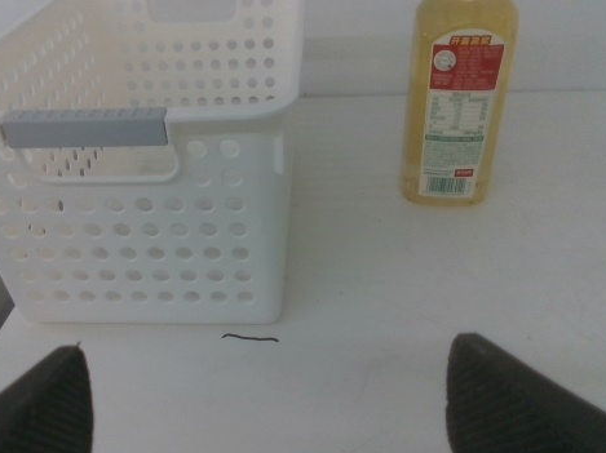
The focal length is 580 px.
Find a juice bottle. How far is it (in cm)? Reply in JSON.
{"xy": [461, 105], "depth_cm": 37.0}
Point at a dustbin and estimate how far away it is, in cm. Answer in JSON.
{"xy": [116, 205], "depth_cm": 28.6}
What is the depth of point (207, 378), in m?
0.311
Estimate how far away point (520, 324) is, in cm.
32.4
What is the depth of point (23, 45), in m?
0.373
